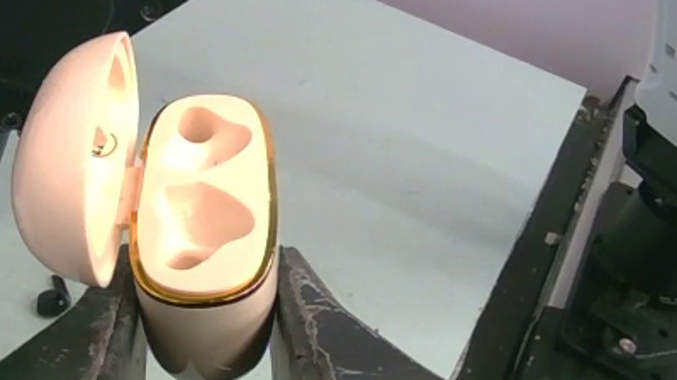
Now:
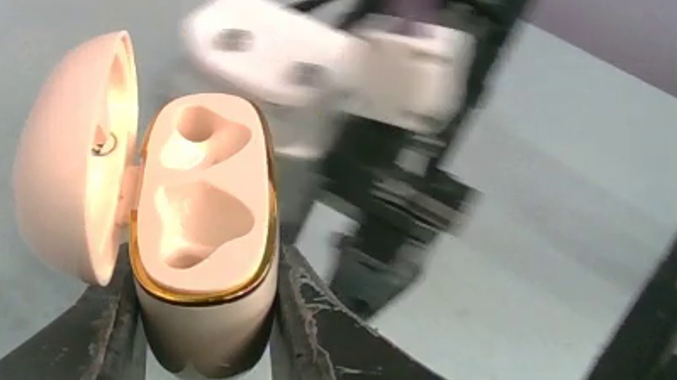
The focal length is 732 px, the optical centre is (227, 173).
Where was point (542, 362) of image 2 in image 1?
[428, 332]
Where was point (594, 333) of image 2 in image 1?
[474, 296]
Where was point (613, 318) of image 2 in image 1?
[490, 279]
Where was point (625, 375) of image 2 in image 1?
[509, 337]
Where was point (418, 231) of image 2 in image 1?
hidden
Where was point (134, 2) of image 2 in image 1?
out of view
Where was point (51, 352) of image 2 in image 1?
on the gripper
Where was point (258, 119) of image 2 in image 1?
moved
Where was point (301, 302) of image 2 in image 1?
on the gripper
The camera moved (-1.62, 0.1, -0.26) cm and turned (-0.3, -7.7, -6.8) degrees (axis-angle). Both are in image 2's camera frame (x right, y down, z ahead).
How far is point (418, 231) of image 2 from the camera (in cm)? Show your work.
Match in image 1: hidden, so can't triangulate
Estimated depth ≈ 20.6 cm
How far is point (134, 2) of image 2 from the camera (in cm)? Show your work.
Match in image 1: out of view, so can't triangulate
Estimated depth ≈ 63.4 cm
